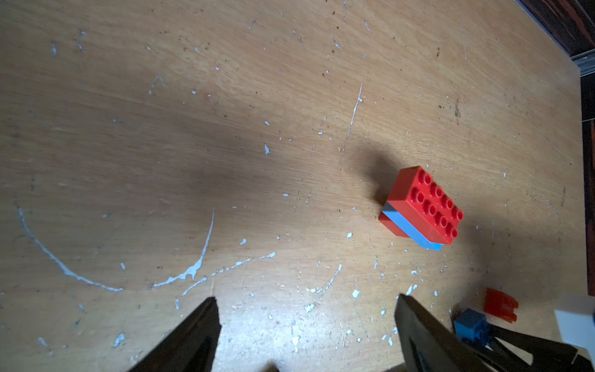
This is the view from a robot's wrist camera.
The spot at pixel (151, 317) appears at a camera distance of 13.6 centimetres.
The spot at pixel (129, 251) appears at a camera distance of 13.3 centimetres.
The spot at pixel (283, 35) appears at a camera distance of 18.5 centimetres.
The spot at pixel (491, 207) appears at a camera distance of 31.5 centimetres.
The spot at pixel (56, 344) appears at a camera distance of 11.8 centimetres.
